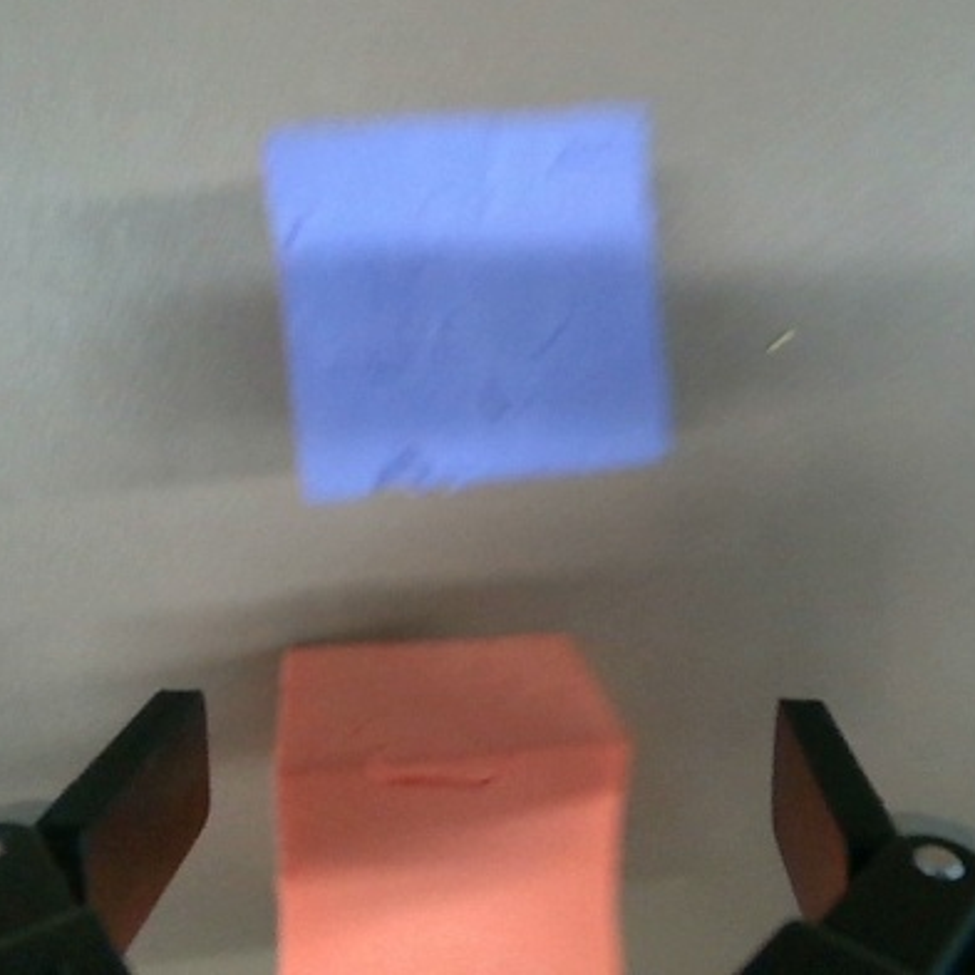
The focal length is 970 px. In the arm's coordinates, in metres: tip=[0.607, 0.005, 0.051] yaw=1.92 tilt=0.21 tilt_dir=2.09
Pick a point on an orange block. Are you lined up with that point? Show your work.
Orange block: at (455, 792)
Spot straight below the gripper: (488, 740)
Gap right in the image ≈ -0.006 m
Gap up in the image ≈ -0.006 m
Image right, in the arm's axes = (cos(yaw), sin(yaw)) = (cos(1.92), sin(1.92)) = (-0.342, 0.940)
Image up, in the arm's axes = (-sin(yaw), cos(yaw)) = (-0.940, -0.342)
Move = gap right · image right + gap up · image up = -0.006 · (-0.342, 0.940) + (-0.006) · (-0.940, -0.342) = (0.008, -0.004) m
New position = tip + move = (0.607, 0.005) + (0.008, -0.004) = (0.615, 0.001) m
Distance to move = √(0.008² + (-0.004)²) = 0.009 m
Lined up (within 0.02 m)? 0.009 < 0.02, so yes
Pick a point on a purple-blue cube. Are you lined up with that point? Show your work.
Purple-blue cube: at (472, 301)
Spot straight below the gripper: (488, 740)
Gap right in the image ≈ -0.002 m
Gap up in the image ≈ 0.077 m
Image right, in the arm's axes = (cos(yaw), sin(yaw)) = (cos(1.92), sin(1.92)) = (-0.342, 0.940)
Image up, in the arm's axes = (-sin(yaw), cos(yaw)) = (-0.940, -0.342)
Move = gap right · image right + gap up · image up = -0.002 · (-0.342, 0.940) + 0.077 · (-0.940, -0.342) = (-0.072, -0.028) m
New position = tip + move = (0.607, 0.005) + (-0.072, -0.028) = (0.535, -0.023) m
Distance to move = √((-0.072)² + (-0.028)²) = 0.077 m
Lined up (within 0.02 m)? 0.077 ≥ 0.02, so no
